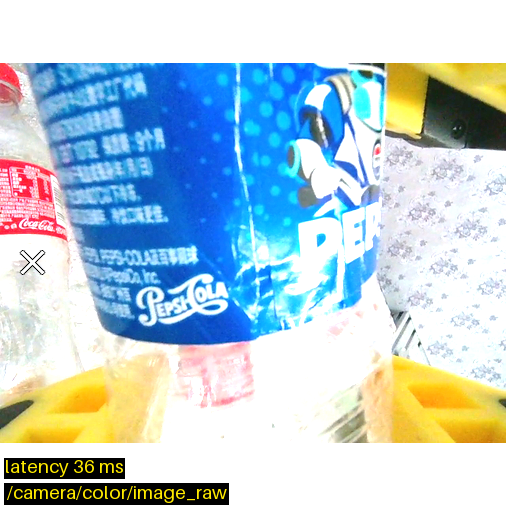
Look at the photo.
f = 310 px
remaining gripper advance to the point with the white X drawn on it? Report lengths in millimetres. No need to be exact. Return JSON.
{"answer_mm": 130}
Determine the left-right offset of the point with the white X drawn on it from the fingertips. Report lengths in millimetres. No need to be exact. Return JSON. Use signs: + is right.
{"right_mm": -168}
